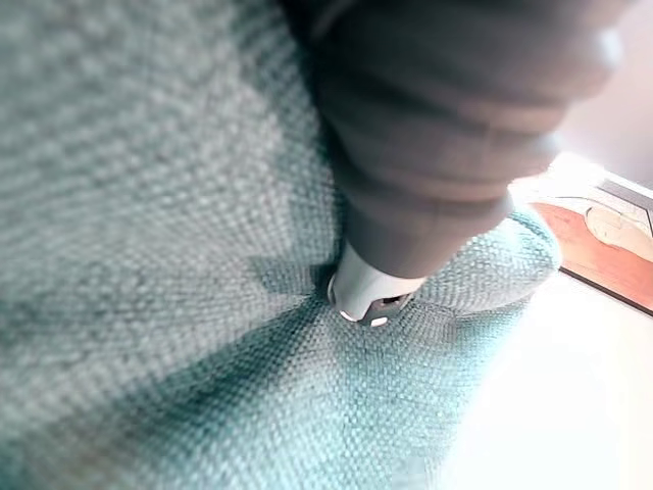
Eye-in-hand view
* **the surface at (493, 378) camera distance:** 10.6 cm
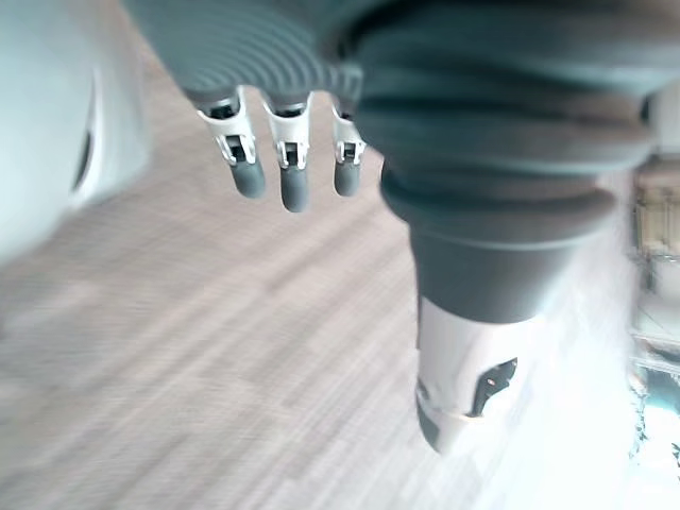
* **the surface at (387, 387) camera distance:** 89.4 cm
